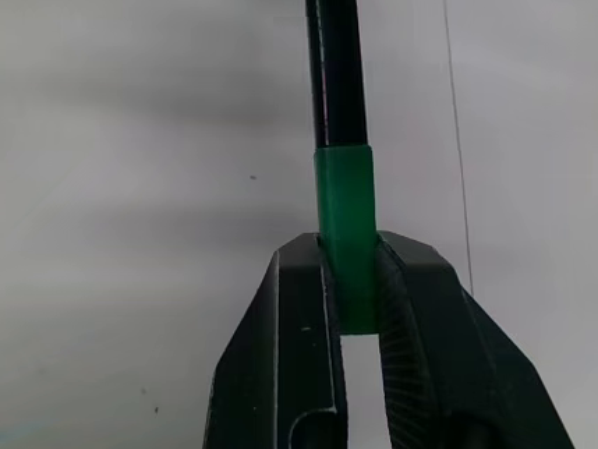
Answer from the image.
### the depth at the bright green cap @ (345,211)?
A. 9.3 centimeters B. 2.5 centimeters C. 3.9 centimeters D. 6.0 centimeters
A. 9.3 centimeters

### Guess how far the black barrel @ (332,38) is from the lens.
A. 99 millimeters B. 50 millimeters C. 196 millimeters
A. 99 millimeters

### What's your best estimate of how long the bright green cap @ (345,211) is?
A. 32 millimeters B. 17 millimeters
A. 32 millimeters

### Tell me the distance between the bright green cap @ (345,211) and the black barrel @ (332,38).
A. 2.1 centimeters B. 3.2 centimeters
B. 3.2 centimeters

